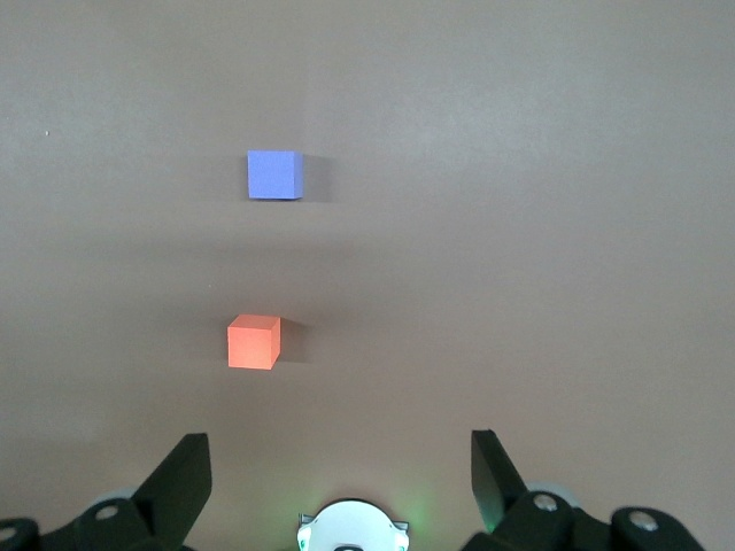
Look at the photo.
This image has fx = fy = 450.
Q: What distance separates the orange block near column 253, row 342 from the camera in inches? Just the number.
A: 24.5
Q: From the camera, how far is the purple block near column 276, row 175 in inches? Just the number.
A: 22.4
Q: The point at column 432, row 235 is how far from the camera in inches? Just the number.
A: 24.9
Q: Report the depth value at the point at column 597, row 168. [inches] Just the number.
A: 23.6
Q: Find the distance between the point at column 240, row 464 and the camera. [inches] Just the number.
A: 28.9
Q: Which is the far one, the point at column 138, row 464 or the point at column 21, row 77?
A: point at column 138, row 464
Q: What's the distance to the point at column 479, row 313 from the camera position in inches? Just the number.
A: 25.8
